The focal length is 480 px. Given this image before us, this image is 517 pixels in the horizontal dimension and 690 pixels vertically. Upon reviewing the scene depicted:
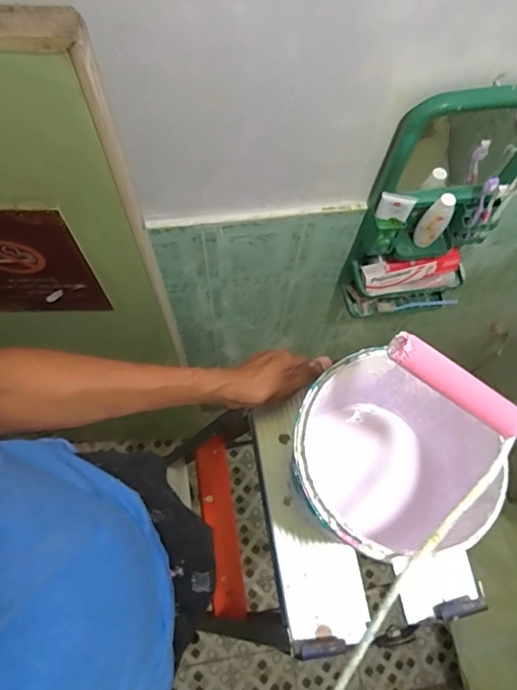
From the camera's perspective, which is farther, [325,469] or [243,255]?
[243,255]

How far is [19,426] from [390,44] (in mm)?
666

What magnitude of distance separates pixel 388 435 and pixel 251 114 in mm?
524

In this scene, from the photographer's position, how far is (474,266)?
4.179 ft

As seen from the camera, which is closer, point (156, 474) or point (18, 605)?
point (18, 605)

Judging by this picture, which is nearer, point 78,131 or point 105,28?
point 78,131

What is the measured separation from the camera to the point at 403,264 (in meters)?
1.042

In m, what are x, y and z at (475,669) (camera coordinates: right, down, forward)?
(0.775, 1.160, 1.707)

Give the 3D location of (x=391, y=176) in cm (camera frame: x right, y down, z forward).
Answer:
(22.9, -29.1, 82.4)

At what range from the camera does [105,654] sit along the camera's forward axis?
0.338m

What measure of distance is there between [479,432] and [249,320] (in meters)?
0.984

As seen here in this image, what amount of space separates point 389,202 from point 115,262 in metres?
0.493

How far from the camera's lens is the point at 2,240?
2.211 ft

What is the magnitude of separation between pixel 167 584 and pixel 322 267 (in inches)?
32.63

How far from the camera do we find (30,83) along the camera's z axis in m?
0.449

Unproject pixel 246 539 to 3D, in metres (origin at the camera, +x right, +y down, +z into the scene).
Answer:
(-0.053, 0.889, 2.184)

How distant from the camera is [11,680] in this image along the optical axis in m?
0.271

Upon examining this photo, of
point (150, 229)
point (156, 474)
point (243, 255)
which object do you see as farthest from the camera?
point (243, 255)

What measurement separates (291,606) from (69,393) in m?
0.311

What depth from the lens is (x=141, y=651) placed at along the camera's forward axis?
393 millimetres

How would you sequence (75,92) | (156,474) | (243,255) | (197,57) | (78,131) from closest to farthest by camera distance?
1. (75,92)
2. (78,131)
3. (156,474)
4. (197,57)
5. (243,255)

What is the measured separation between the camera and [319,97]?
28.26 inches

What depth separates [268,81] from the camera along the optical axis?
2.253 ft
